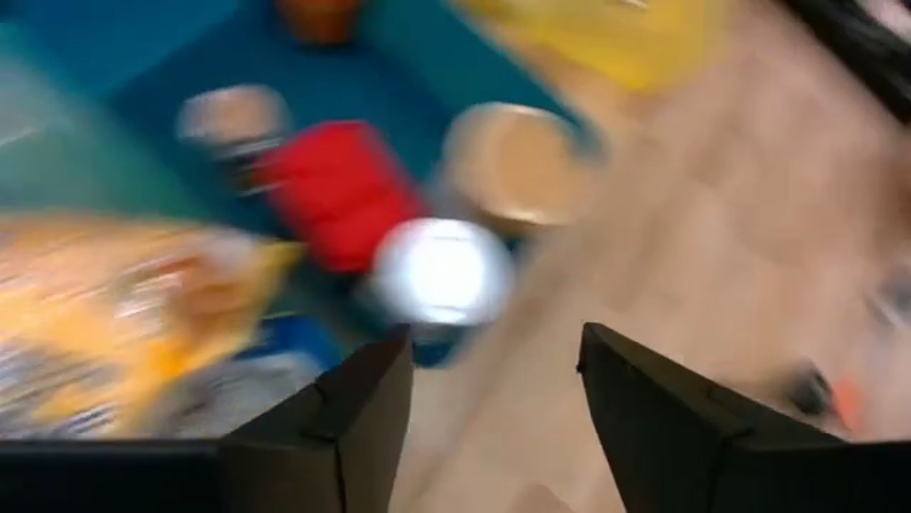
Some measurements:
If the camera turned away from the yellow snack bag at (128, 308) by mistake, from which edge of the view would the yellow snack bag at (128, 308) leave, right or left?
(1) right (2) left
(2) left
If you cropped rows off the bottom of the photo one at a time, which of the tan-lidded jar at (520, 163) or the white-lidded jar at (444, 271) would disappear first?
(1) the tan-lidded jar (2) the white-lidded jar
(2) the white-lidded jar
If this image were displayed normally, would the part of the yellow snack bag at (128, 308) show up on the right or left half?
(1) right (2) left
(2) left
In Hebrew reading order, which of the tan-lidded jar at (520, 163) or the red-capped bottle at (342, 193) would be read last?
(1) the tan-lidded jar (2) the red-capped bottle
(2) the red-capped bottle
